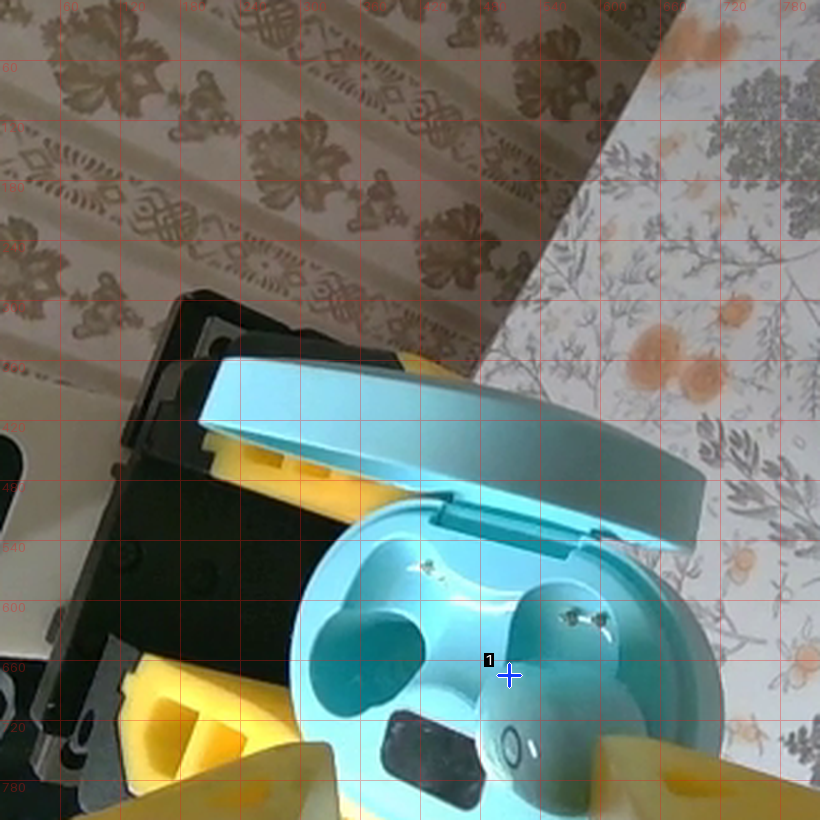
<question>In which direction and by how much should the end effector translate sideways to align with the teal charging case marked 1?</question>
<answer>5 mm right</answer>
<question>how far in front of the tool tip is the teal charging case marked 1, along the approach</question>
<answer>around 18 mm</answer>
